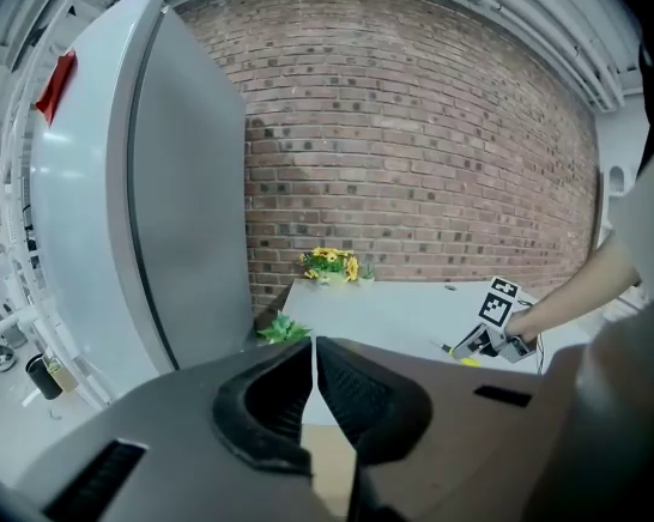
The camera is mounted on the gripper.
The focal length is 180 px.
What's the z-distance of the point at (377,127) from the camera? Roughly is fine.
In this image, the depth of the point at (377,127) is roughly 62 centimeters.
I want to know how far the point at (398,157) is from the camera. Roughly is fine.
The point at (398,157) sits 67 centimeters from the camera.
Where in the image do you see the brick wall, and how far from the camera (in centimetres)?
(405,127), 62 centimeters
